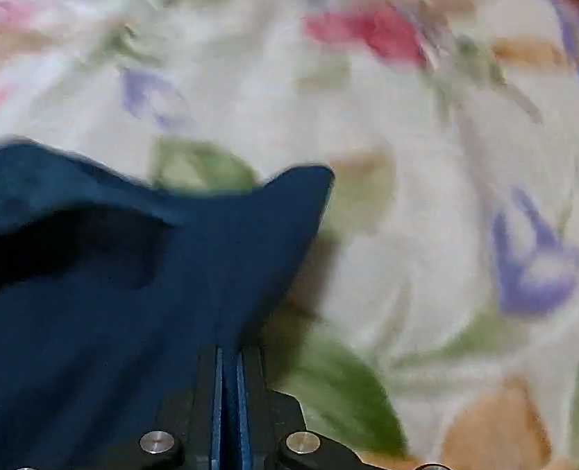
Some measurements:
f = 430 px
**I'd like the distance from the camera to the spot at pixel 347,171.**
Around 25.1 cm.

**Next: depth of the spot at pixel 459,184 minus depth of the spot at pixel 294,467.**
Roughly 17.9 cm farther from the camera.

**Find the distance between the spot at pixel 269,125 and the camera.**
Looks like 27.7 cm.

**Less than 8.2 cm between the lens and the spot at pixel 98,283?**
No.

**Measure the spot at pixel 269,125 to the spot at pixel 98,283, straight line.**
Roughly 15.5 cm in a straight line.

